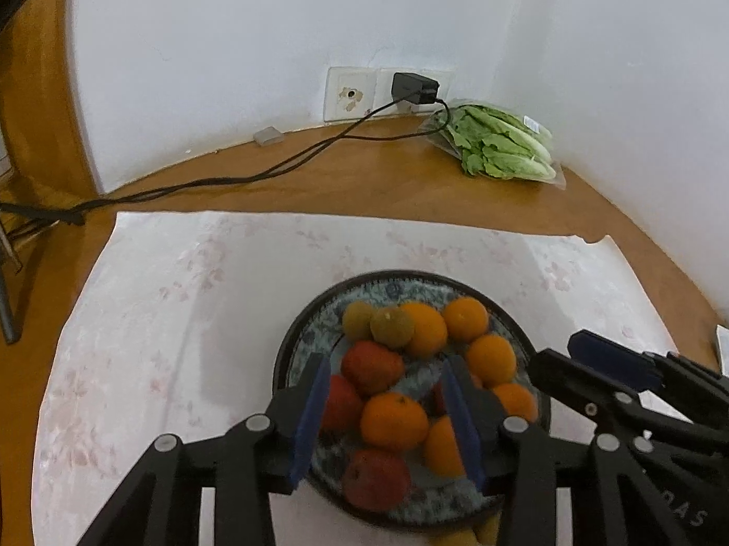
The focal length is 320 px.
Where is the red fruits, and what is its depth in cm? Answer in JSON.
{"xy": [371, 368], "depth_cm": 16.8}
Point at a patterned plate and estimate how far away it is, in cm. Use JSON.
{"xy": [313, 320], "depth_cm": 19.8}
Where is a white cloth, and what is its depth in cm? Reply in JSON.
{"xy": [136, 340], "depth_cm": 17.0}
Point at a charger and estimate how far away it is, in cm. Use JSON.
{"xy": [414, 88], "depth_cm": 42.1}
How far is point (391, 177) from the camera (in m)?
0.366
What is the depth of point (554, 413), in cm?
19.8
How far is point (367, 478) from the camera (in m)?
0.124
